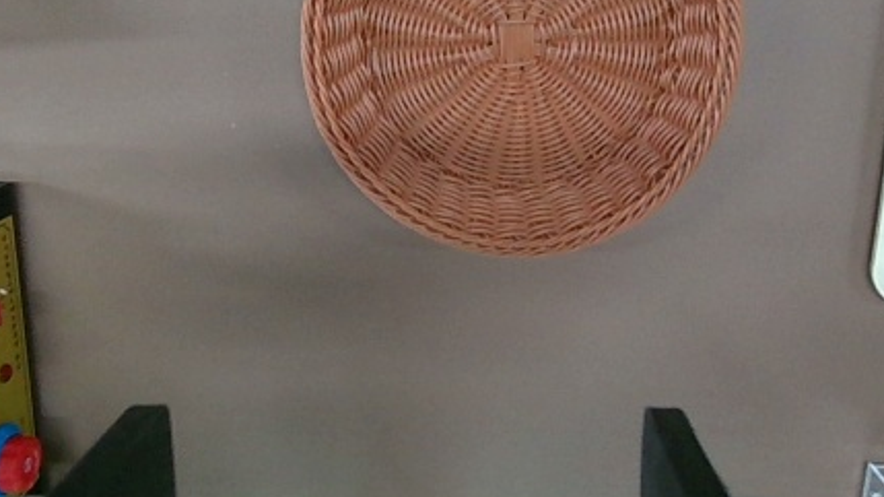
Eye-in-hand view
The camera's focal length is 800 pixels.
which way to nudge the arm for the basket at (520, 34), left or right
1. left
2. right
2
Robot, how far forward along the gripper's axis is the basket at (520, 34) from your fingertips?
1. 8.2in
2. 16.7in
2
Vertically, in the tool's frame, how far is it from the tool tip's line to the basket at (520, 34)?
1. 3.0in up
2. 3.0in down
1
